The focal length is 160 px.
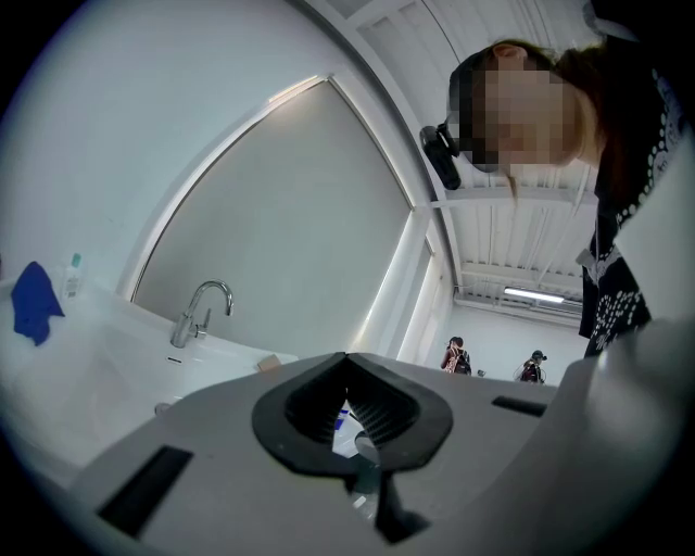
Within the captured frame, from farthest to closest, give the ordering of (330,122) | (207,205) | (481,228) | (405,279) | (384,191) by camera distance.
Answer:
(481,228) > (405,279) > (384,191) > (330,122) > (207,205)

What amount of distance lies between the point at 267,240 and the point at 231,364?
1.841 ft

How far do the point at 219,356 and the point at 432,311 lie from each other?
124.19 inches

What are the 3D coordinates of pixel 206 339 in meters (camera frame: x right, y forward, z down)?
(-0.489, 0.459, 0.229)

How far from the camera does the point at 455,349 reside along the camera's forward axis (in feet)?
7.172

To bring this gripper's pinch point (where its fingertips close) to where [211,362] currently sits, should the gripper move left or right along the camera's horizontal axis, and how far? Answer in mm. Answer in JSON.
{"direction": "left", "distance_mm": 444}

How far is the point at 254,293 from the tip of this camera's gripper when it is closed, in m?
0.776

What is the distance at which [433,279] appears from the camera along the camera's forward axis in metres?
2.533

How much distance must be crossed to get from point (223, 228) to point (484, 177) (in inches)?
92.25

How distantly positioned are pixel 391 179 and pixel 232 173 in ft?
4.536

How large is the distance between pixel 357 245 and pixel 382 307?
0.652m

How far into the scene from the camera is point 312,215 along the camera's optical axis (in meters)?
0.911

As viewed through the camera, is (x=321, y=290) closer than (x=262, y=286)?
No

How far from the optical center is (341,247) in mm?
1113

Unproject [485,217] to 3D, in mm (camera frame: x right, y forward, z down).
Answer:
(1919, 1773, -781)

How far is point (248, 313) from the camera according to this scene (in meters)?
0.725

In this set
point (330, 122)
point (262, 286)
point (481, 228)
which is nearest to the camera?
point (262, 286)

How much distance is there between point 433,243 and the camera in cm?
231.4

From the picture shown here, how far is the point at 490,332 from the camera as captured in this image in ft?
10.358

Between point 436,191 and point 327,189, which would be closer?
point 327,189

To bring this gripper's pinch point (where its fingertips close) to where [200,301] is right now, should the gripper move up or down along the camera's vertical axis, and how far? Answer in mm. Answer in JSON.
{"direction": "down", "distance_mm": 60}

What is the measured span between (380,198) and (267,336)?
4.481 ft

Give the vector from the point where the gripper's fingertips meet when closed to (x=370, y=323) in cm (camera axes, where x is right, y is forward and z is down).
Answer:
(23.3, 138.6, 39.9)

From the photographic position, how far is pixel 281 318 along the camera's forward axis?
864 millimetres

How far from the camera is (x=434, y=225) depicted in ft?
6.488

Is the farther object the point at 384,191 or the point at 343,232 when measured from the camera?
the point at 384,191

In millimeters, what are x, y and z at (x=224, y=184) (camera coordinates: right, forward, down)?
(-525, 566, -395)
